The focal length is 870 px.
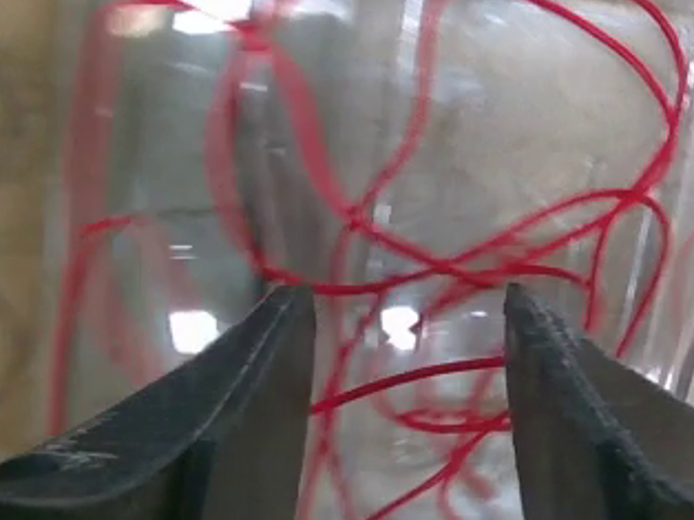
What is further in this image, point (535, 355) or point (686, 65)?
point (686, 65)

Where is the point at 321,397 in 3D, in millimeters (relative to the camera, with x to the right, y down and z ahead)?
(-6, 34, 219)

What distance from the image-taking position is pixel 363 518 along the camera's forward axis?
224mm

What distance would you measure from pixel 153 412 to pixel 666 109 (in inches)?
5.24

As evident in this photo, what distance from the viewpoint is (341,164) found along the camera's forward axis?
205 mm

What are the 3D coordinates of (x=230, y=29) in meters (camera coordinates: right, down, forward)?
(-0.027, -0.055, 0.207)

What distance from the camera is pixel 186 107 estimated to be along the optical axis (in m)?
0.215

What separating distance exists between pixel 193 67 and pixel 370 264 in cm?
6.4

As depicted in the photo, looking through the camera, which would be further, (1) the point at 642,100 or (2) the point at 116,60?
(2) the point at 116,60

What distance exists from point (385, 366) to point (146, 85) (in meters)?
0.091

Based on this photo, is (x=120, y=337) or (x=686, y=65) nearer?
(x=686, y=65)

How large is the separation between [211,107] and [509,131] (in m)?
0.073

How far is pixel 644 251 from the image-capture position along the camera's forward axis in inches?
7.40

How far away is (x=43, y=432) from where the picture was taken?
0.246 metres

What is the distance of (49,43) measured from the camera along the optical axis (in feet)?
0.725

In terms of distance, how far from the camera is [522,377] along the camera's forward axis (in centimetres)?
11.8

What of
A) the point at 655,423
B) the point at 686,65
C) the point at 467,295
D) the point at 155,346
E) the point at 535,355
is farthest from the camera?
the point at 155,346

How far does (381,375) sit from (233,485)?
0.424ft

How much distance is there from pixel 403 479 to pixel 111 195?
103 millimetres

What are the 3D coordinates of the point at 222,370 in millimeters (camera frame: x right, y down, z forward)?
(-14, 13, 104)

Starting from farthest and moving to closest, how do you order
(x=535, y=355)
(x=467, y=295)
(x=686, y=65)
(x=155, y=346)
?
(x=155, y=346)
(x=467, y=295)
(x=686, y=65)
(x=535, y=355)

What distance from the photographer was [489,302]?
0.201m

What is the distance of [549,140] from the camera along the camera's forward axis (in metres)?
0.189
